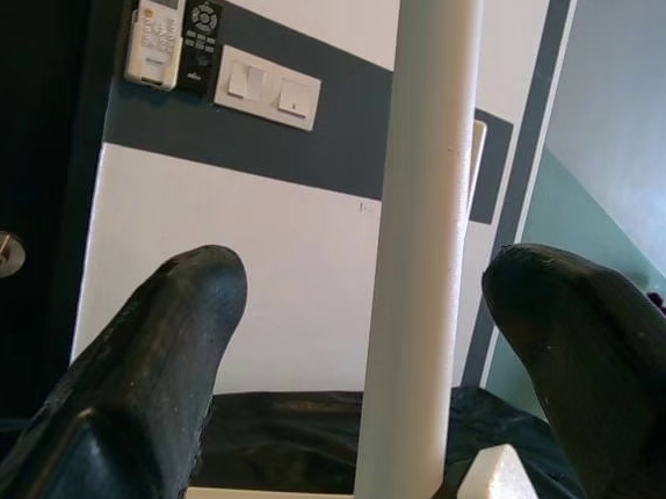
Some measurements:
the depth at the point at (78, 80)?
Looks like 523 millimetres.
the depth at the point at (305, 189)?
Looks like 710 millimetres.
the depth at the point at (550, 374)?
Looks like 80 millimetres.
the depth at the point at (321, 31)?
Looks like 666 millimetres.
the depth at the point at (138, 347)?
Looks like 64 millimetres.
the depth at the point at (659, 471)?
Looks like 61 millimetres.
